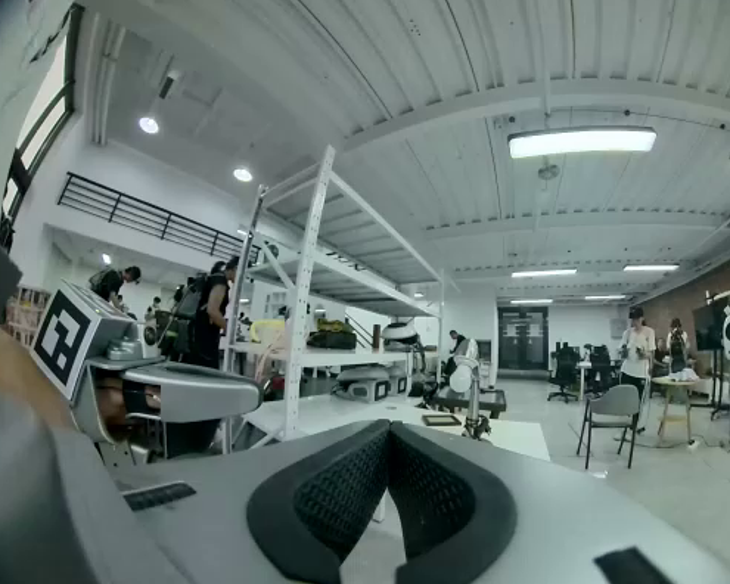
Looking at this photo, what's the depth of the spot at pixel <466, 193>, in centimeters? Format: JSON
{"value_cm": 241.8}
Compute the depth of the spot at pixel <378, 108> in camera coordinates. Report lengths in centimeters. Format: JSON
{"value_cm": 156.7}
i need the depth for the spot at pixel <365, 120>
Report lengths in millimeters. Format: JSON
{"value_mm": 1696}
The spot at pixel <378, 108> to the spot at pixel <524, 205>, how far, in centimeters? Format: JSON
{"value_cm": 213.5}
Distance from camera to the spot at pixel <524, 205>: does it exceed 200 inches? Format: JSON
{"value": false}
